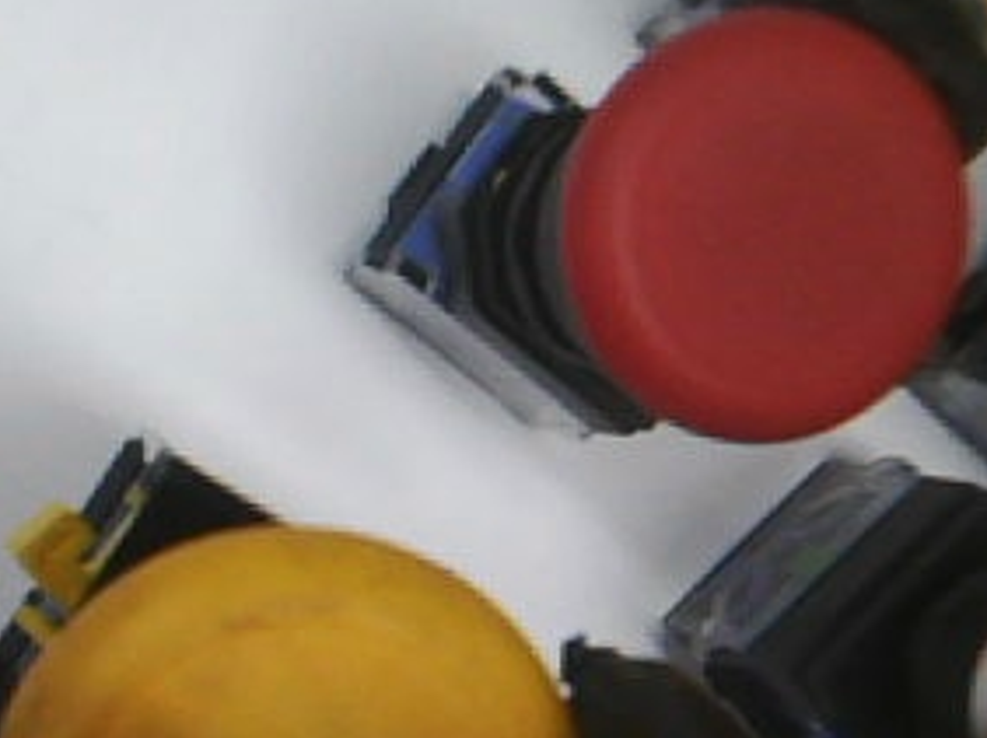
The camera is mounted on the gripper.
**If the camera turned away from the red button seen at (761,183) by mistake, from which edge of the view would the red button seen at (761,183) leave, left or right?**
right

**If the image were rotated by four quarter turns, would the red button seen at (761,183) sit on the left or right?**
right

